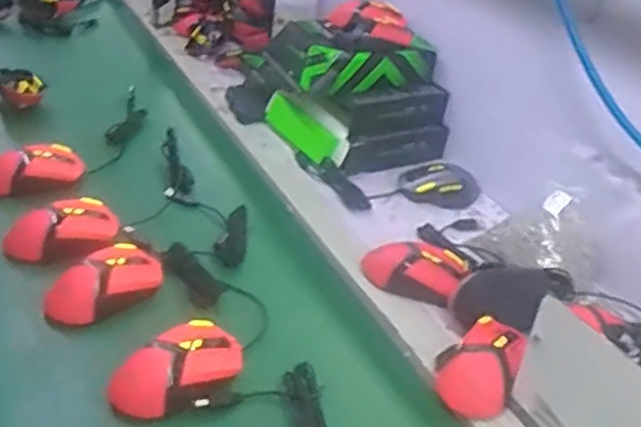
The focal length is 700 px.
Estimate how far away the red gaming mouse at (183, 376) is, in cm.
62.2
